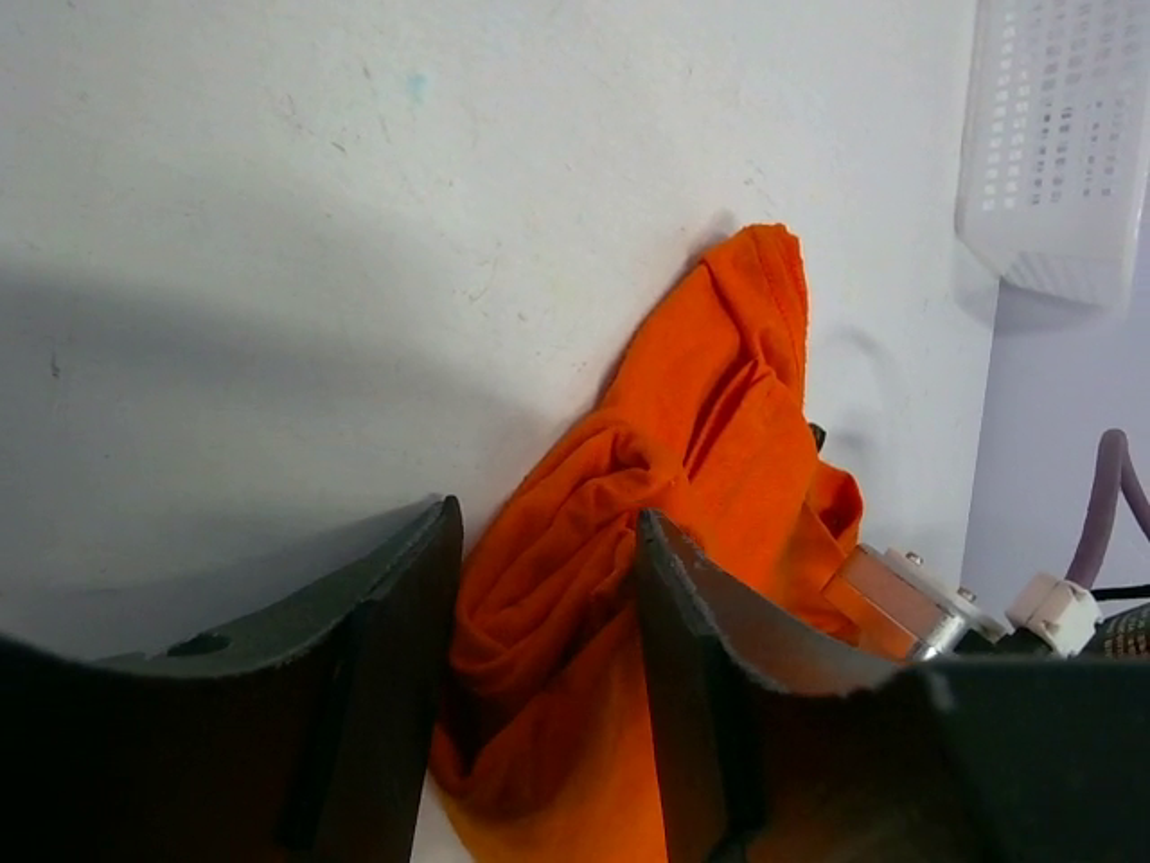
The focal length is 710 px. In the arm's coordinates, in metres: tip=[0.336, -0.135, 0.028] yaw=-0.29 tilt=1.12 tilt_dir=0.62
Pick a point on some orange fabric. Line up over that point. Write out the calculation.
Orange fabric: pixel (696, 435)
Going straight down, the gripper lands at: (491, 510)
Error right in the image ≈ 0.070 m
Error up in the image ≈ 0.014 m
Image right, in the arm's axes = (cos(yaw), sin(yaw)) = (cos(-0.29), sin(-0.29)) = (0.958, -0.286)
Image up, in the arm's axes = (-sin(yaw), cos(yaw)) = (0.286, 0.958)
Move = error right × image right + error up × image up = 0.070 × (0.958, -0.286) + 0.014 × (0.286, 0.958) = (0.071, -0.007) m
Goal = tip + move = (0.336, -0.135) + (0.071, -0.007) = (0.407, -0.142) m
Distance to move = √(0.071² + (-0.007)²) = 0.071 m
Lined up before the move (within 0.02 m)? 0.071 ≥ 0.02, so no
